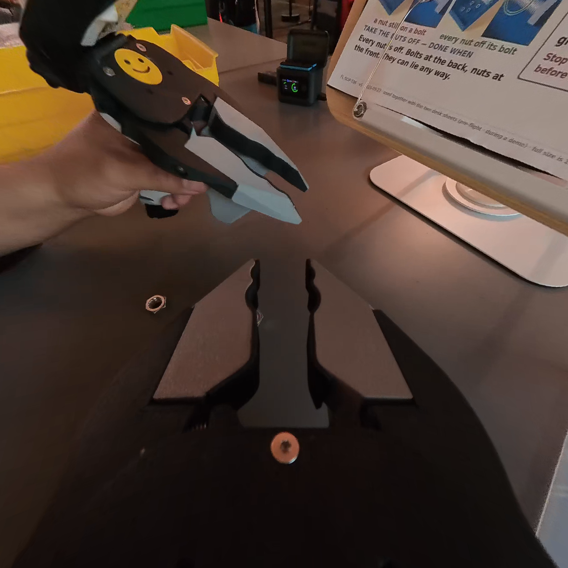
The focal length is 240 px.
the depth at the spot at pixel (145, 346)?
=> 0.186 metres
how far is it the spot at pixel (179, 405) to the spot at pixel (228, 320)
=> 0.033 metres
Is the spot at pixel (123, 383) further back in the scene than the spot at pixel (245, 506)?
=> yes
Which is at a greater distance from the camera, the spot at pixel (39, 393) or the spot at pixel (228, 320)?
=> the spot at pixel (39, 393)
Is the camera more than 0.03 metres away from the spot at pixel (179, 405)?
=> yes
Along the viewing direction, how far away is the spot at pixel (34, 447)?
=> 0.149 metres
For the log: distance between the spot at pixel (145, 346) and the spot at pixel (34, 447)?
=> 0.081 metres
